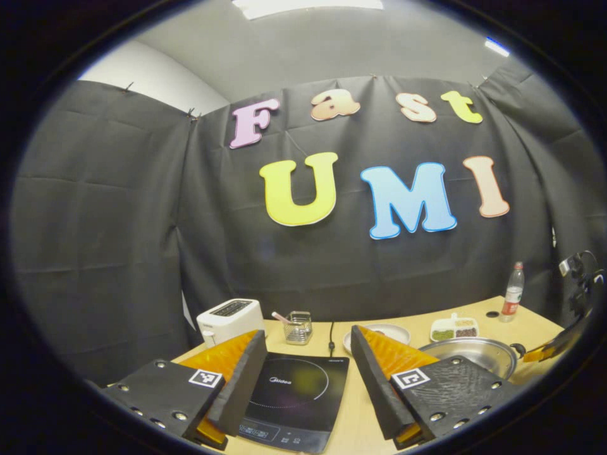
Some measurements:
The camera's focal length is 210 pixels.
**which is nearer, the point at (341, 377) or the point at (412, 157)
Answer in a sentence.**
Comparing the point at (341, 377) and the point at (412, 157), the smaller distance from the camera belongs to the point at (341, 377).

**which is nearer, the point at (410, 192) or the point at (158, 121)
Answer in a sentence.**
Comparing the point at (410, 192) and the point at (158, 121), the smaller distance from the camera belongs to the point at (410, 192).

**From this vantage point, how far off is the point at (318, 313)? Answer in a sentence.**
The camera sees the point at (318, 313) at a depth of 78.5 centimeters.

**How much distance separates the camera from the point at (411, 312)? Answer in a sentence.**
The range from the camera to the point at (411, 312) is 68.4 centimeters.

